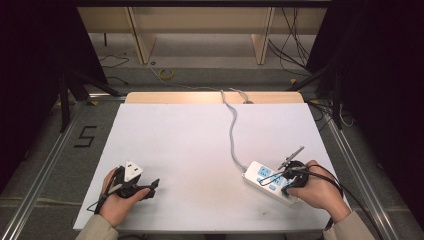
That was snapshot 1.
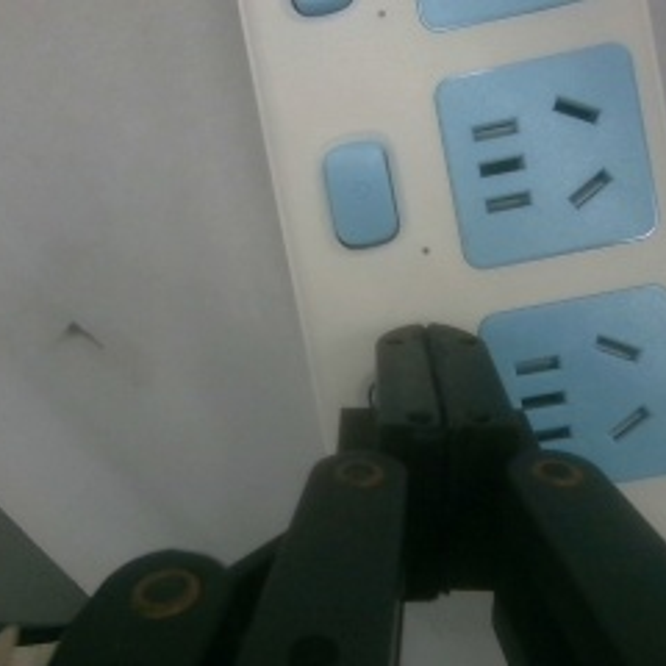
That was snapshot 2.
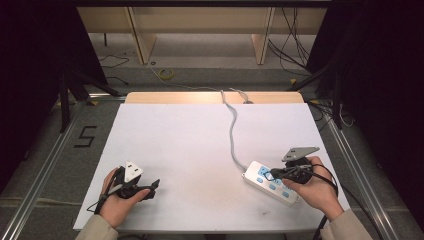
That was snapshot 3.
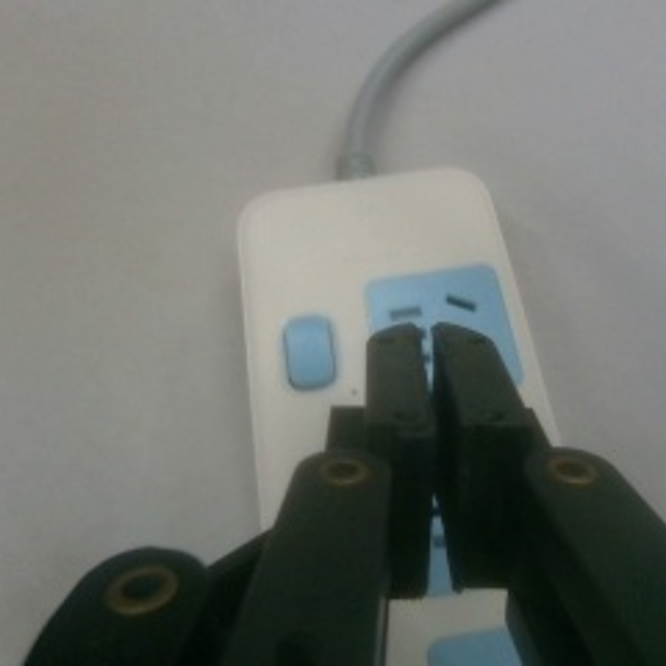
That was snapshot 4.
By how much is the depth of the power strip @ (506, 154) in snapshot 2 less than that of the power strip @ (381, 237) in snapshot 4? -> 5.5 centimetres.
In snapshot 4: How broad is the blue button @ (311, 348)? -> 1.2 centimetres.
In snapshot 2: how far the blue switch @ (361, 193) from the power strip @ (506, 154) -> 2.6 centimetres.
